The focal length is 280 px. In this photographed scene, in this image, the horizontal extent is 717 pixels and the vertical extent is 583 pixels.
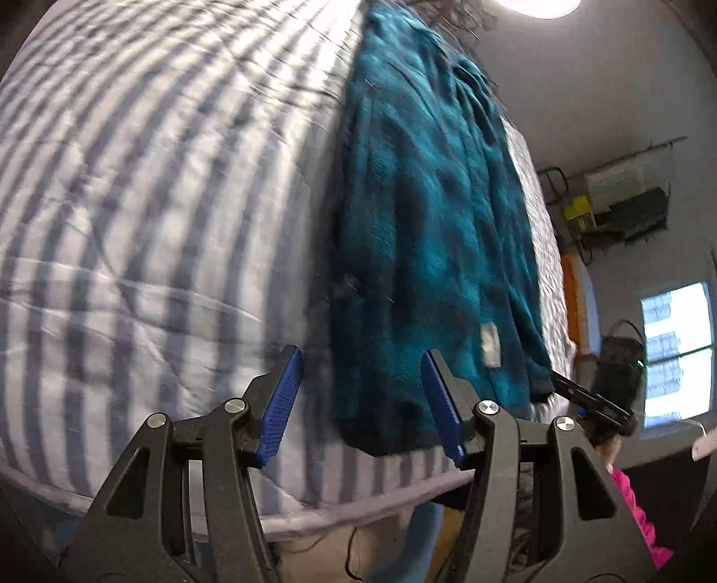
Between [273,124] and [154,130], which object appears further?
[273,124]

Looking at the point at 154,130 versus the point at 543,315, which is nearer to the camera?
the point at 154,130

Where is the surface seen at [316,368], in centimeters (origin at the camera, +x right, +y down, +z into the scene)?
(-2.0, 4.0, 12.4)

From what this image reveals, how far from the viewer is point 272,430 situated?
0.073m

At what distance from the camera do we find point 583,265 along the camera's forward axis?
1.546 m

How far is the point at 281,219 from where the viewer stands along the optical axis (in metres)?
0.128

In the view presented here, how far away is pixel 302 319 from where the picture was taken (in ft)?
0.412

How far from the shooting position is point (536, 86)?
3.611ft

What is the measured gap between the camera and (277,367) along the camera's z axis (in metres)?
0.097

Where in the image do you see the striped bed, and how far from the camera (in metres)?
(134,202), 0.084 metres

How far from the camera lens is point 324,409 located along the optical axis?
12.1 cm

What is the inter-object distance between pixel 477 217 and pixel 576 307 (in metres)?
1.848

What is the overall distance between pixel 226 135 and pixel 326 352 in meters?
0.124

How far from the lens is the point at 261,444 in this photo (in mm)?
64

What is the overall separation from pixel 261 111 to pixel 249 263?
0.309 ft

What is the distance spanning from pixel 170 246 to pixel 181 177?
0.034 m

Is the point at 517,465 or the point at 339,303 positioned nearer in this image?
the point at 517,465

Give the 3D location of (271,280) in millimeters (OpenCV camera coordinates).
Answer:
(-40, -2, 120)
